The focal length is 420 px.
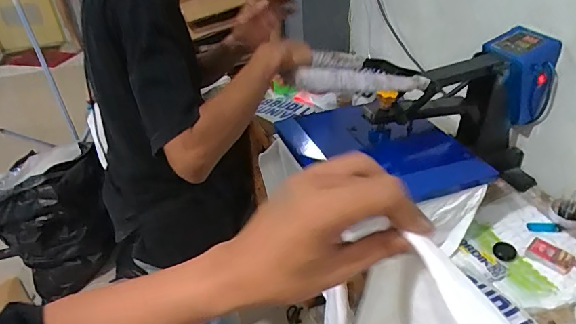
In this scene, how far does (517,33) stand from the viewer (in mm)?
1009

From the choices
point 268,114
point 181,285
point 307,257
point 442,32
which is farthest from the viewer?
point 268,114

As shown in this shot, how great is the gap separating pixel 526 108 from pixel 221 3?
1.660 m

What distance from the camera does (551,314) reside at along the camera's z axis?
828mm

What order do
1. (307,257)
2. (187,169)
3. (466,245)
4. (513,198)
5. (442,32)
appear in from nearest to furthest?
1. (307,257)
2. (187,169)
3. (466,245)
4. (513,198)
5. (442,32)

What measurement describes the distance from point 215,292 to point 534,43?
3.173 feet

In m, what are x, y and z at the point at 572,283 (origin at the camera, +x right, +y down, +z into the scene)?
(0.587, 0.251, 0.871)

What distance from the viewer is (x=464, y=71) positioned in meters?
0.977

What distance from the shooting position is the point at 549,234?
974mm

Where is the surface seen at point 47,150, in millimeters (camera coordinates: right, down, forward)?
(-1016, -47, 1785)

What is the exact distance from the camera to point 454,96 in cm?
108.5

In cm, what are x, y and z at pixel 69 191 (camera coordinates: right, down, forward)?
(-88.0, 11.9, 170.0)

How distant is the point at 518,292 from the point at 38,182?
5.034 feet

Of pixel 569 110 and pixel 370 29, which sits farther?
pixel 370 29

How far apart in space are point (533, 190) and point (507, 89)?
0.303m

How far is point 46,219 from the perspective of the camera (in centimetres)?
160.0

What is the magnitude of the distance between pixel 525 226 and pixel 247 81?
2.492 feet

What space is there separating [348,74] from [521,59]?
443mm

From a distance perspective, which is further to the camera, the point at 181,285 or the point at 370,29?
the point at 370,29

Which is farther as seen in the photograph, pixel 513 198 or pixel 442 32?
pixel 442 32

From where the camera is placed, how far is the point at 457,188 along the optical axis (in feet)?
2.922

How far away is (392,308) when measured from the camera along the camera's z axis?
0.390 metres

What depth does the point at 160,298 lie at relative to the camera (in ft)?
1.092
